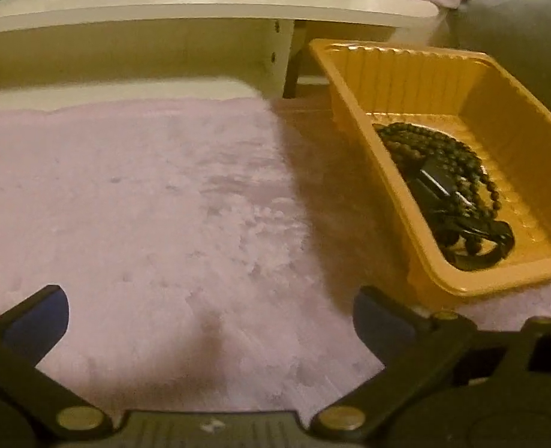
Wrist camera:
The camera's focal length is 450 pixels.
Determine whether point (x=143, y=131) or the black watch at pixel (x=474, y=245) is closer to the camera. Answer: The black watch at pixel (x=474, y=245).
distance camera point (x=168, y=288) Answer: Roughly 254 mm.
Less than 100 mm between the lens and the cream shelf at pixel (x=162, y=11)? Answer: No.
